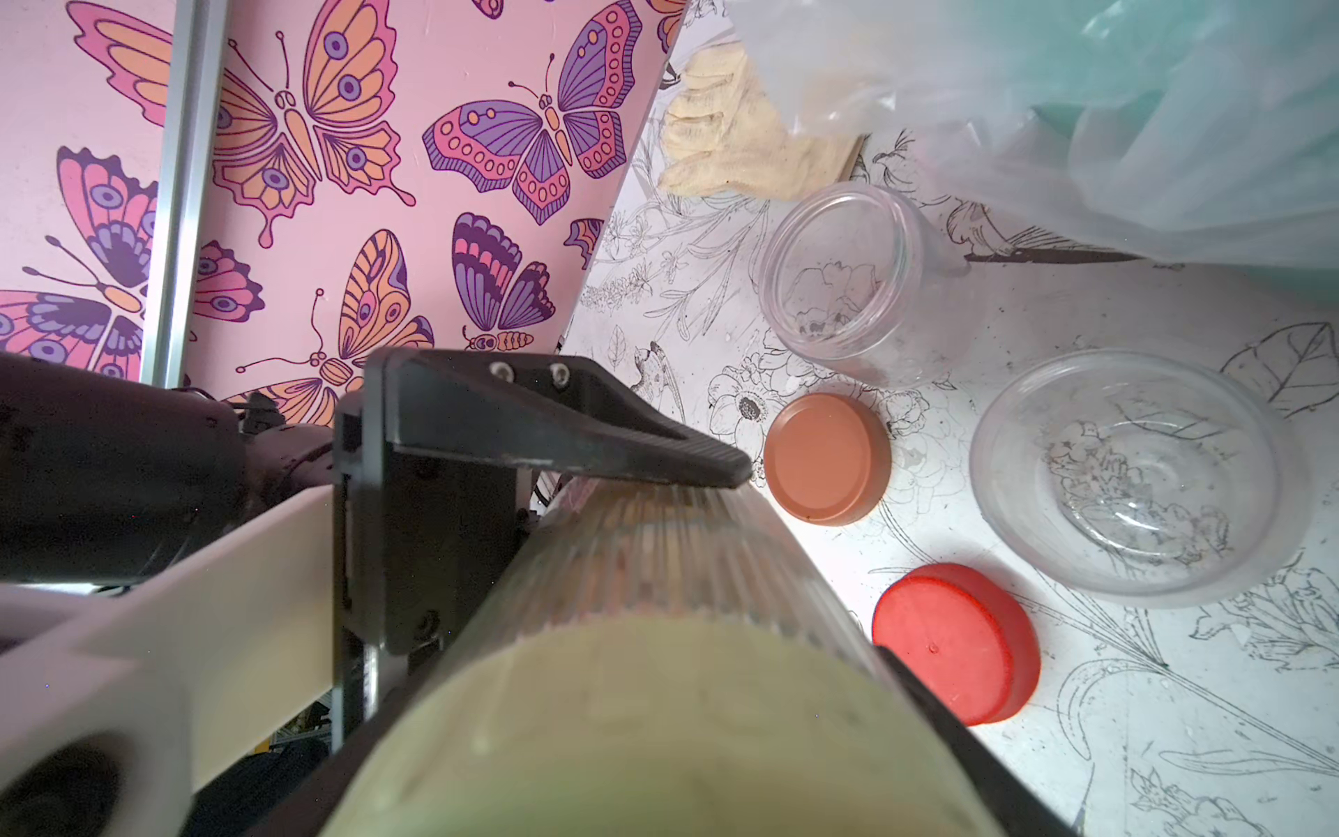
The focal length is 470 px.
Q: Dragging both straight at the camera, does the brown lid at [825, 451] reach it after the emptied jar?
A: Yes
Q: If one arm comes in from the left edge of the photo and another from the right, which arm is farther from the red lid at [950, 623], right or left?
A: Left
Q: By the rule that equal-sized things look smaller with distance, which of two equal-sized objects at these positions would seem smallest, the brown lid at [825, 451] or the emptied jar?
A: The brown lid
